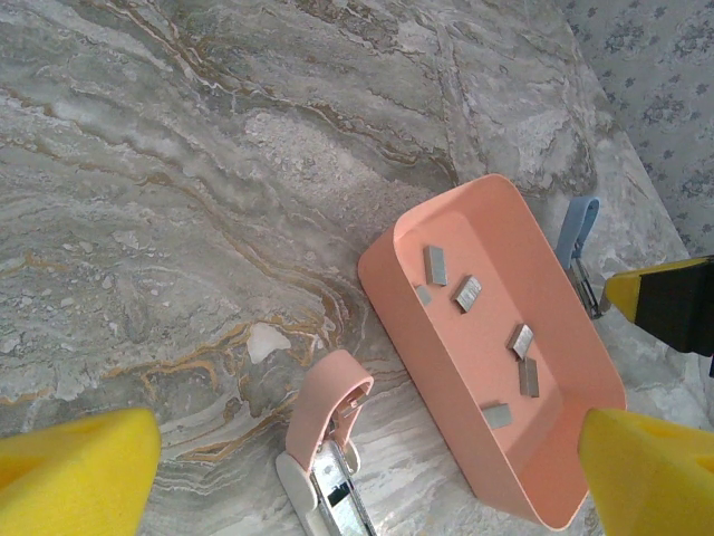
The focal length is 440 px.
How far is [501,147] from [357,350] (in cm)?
24.6

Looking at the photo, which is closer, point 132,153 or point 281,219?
point 132,153

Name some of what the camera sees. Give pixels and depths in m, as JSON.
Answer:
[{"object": "pink stapler", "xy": [329, 408], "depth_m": 0.147}, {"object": "staples", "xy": [469, 294], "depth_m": 0.288}]

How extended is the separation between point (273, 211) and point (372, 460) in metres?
0.138

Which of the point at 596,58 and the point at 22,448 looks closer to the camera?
the point at 22,448

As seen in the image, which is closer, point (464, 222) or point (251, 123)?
point (251, 123)

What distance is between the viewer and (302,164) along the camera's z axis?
0.837 feet

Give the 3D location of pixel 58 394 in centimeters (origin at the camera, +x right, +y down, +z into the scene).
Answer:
(-11.1, 4.6, 15.8)

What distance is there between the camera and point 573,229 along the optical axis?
0.351 meters

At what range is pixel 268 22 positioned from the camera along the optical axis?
27.6 cm

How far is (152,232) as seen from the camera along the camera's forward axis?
19.5 centimetres

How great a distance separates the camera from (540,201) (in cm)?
39.4

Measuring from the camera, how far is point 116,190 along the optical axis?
192mm

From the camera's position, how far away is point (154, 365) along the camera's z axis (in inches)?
7.04

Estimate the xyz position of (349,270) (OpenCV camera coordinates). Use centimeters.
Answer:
(-0.7, 0.1, 25.0)

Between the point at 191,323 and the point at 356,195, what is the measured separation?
12.7cm

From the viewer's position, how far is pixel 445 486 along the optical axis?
0.239 meters

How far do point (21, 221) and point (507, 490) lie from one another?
248 mm
